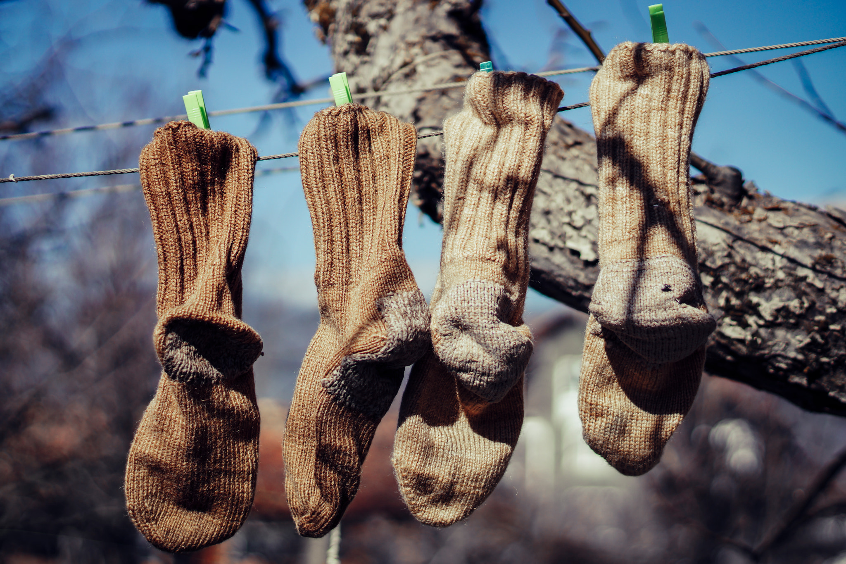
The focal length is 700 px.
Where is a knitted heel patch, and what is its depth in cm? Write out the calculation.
Location: (652, 307)
Edge pixels: (598, 278), (706, 336)
Size in the image = √((706 - 598)² + (336 - 278)²) = 123 px
Physical size ≈ 9.3 cm
Depth = focal length · physical size / size in the image = 700 · 9.3 / 123 = 52.9 cm
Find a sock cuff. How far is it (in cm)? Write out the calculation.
Location: (647, 148)
Edge pixels: (640, 258), (652, 43)
Size in the image = √((652 - 640)² + (258 - 43)²) = 215 px
Physical size ≈ 17.4 cm
Depth = focal length · physical size / size in the image = 700 · 17.4 / 215 = 56.7 cm
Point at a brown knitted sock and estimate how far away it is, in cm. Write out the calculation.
Location: (478, 302)
Edge pixels: (444, 525), (512, 75)
Size in the image = √((512 - 444)² + (525 - 75)²) = 455 px
Physical size ≈ 36.6 cm
Depth = focal length · physical size / size in the image = 700 · 36.6 / 455 = 56.3 cm
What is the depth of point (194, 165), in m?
0.560
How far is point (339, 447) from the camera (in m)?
0.554
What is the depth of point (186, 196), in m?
0.561
